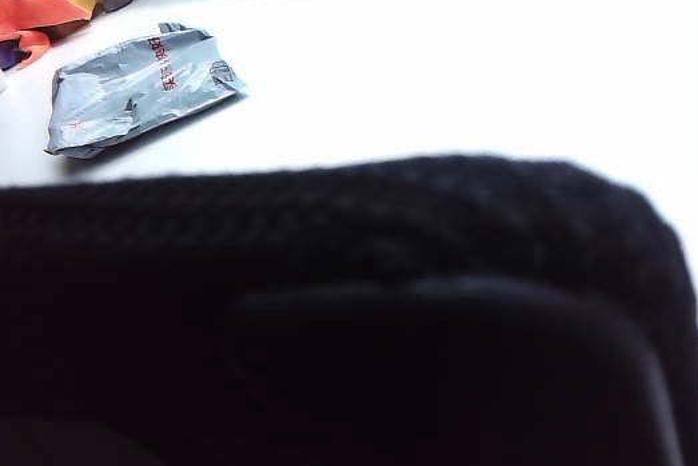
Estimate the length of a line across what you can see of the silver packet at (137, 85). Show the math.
Physical size ≈ 20.8 cm
Endpoints: (48, 124), (219, 51)
Size in the image = sqrt((219 - 48)^2 + (124 - 51)^2) = 186 px
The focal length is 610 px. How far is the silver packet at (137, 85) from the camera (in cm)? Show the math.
Distance = focal length * physical size / size in the image = 610 * 20.8 / 186 = 68.2 cm
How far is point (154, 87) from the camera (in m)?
0.702
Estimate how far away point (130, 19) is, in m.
1.172
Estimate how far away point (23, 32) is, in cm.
118.4
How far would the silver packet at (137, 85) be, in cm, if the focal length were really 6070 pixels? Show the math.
Distance = focal length * physical size / size in the image = 6070 * 20.8 / 186 = 678.8 cm
